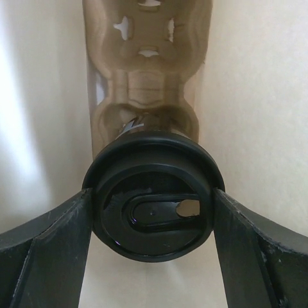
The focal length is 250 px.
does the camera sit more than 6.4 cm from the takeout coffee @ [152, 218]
yes
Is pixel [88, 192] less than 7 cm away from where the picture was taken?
no
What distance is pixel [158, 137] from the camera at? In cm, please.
13.4
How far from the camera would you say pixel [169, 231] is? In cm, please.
14.3
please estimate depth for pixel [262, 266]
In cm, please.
6.9
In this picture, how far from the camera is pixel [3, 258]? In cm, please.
5.3
